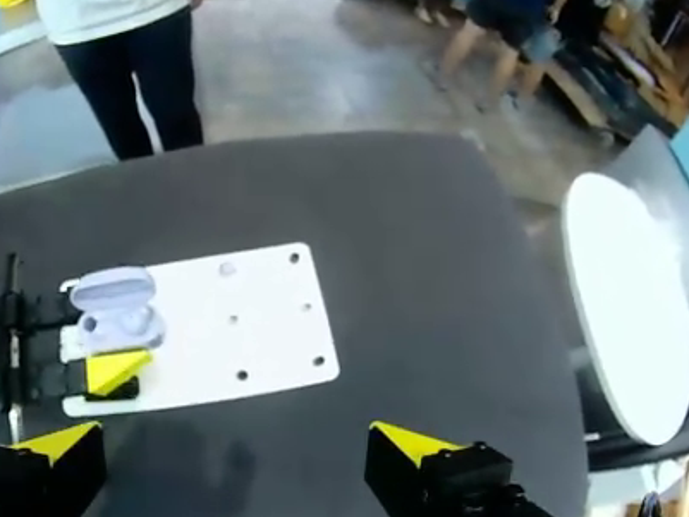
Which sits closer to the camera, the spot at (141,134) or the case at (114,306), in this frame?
The case at (114,306).
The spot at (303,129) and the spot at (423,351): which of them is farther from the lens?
The spot at (303,129).
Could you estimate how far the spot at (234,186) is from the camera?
About 0.453 metres.
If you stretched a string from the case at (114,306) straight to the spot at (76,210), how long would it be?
About 0.327 metres.
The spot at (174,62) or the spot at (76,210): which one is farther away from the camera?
The spot at (174,62).
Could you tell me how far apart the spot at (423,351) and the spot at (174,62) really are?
About 0.824 metres.
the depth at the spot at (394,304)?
About 0.428 metres.
